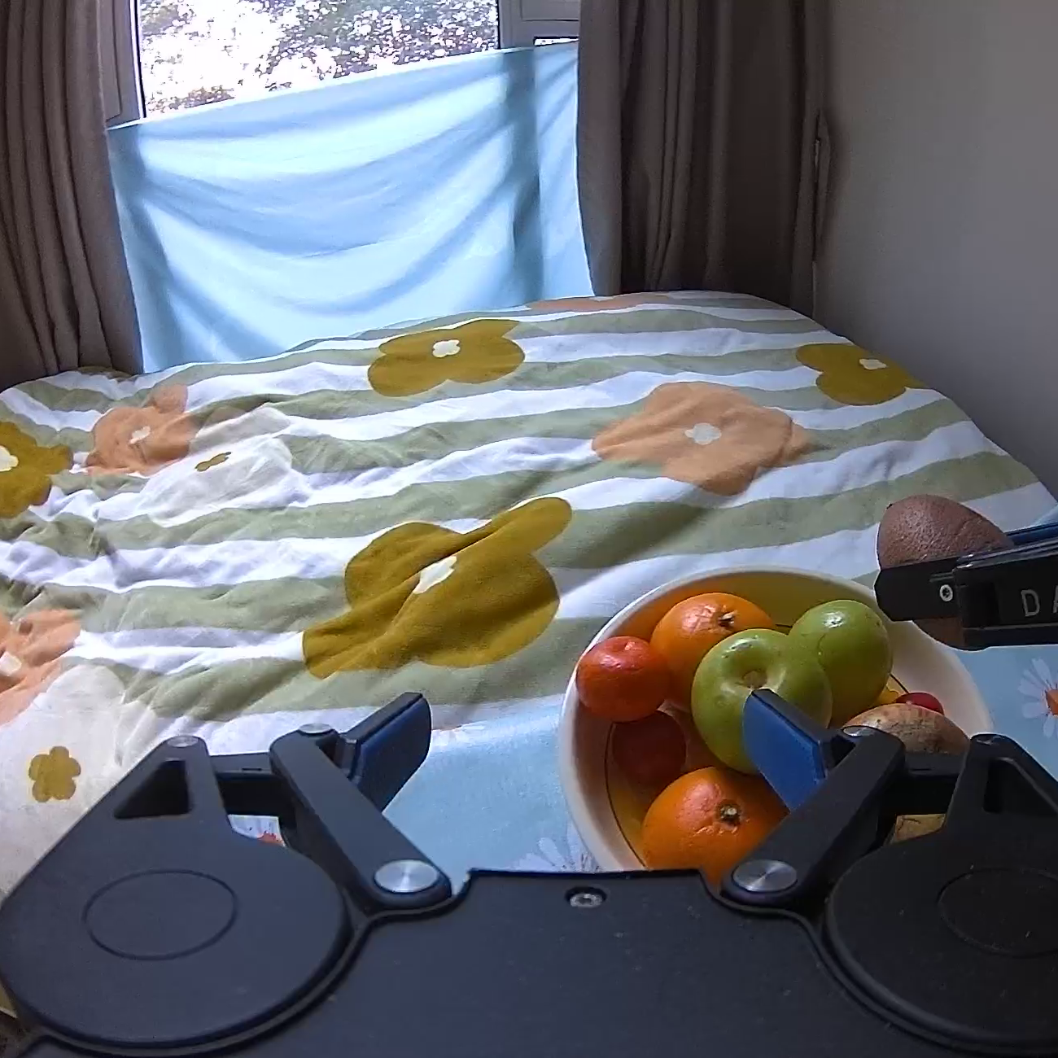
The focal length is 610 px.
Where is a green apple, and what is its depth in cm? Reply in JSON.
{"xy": [751, 659], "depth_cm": 20.8}
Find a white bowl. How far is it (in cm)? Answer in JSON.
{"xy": [923, 662], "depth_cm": 26.9}
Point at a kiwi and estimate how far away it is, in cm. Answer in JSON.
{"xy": [919, 526], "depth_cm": 18.6}
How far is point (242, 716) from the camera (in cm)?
48.0
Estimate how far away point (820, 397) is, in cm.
88.4
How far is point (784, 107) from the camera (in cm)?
103.0
